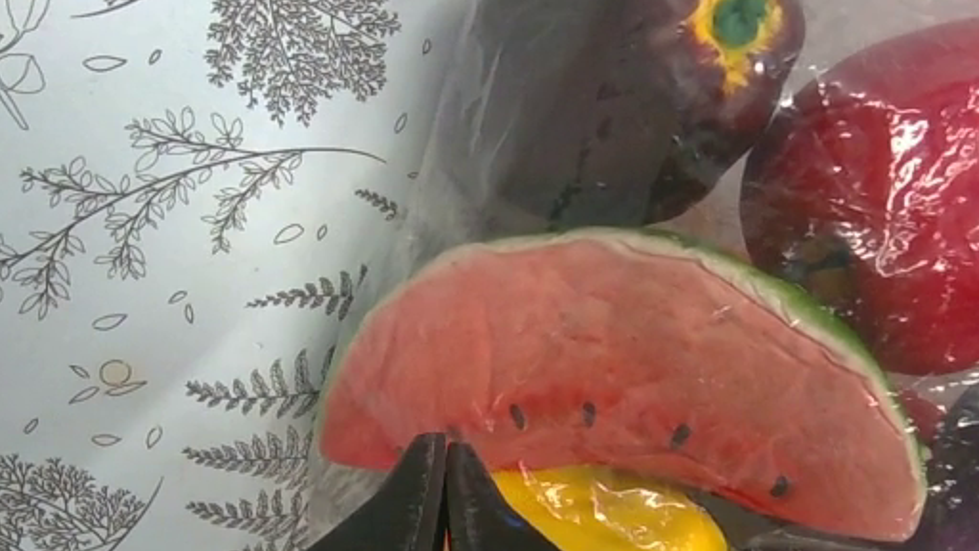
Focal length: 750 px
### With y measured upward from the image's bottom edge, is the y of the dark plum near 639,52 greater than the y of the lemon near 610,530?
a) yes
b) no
a

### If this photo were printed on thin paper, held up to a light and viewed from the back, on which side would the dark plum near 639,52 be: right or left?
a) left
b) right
a

